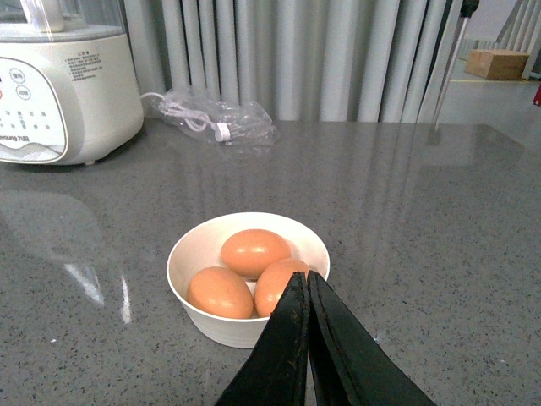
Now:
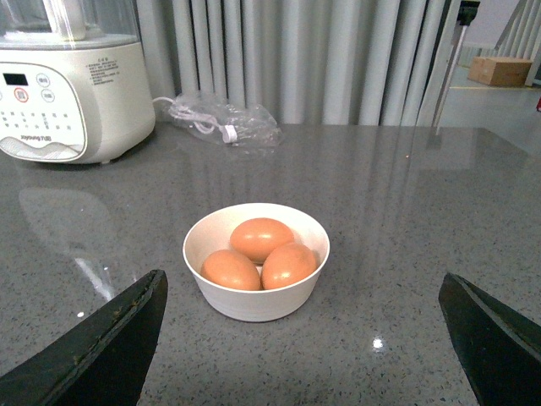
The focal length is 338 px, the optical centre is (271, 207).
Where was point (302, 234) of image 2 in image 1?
[299, 247]
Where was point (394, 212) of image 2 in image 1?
[397, 218]
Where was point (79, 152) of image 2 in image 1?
[59, 153]
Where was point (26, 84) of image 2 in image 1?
[0, 80]
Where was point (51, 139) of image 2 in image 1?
[28, 140]
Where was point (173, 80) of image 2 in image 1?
[163, 74]
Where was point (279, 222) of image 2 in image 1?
[274, 233]
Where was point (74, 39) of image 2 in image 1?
[52, 30]
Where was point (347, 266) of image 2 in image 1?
[348, 281]
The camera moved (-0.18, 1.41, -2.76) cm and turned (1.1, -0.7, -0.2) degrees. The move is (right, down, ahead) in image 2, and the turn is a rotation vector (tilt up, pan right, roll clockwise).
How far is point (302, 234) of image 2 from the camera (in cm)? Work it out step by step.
In image 1: (299, 247)
Lens distortion: small
Corrected for the turn = (299, 247) rotated by (-1.1, 0.7, 0.2) degrees = (303, 254)
Disparity in y = 254 - 234 = 20 px
Pixels from centre = 254 - 207 = 47 px
Depth = (focal length × move down - pixels from centre × move ahead) / disparity = (338 × 1.41 - 47 × (-2.76)) / 20 = (476.58 - (-129.72)) / 20 = 606.3 / 20 = 30.3 cm
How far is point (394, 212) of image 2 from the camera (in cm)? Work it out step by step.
In image 1: (397, 218)
Lens distortion: small
Corrected for the turn = (397, 218) rotated by (-1.1, 0.7, 0.2) degrees = (402, 225)
Disparity in y = 225 - 212 = 13 px
Pixels from centre = 225 - 207 = 18 px
Depth = (focal length × move down - pixels from centre × move ahead) / disparity = (338 × 1.41 - 18 × (-2.76)) / 13 = (476.58 - (-49.68)) / 13 = 526.26 / 13 = 40.5 cm
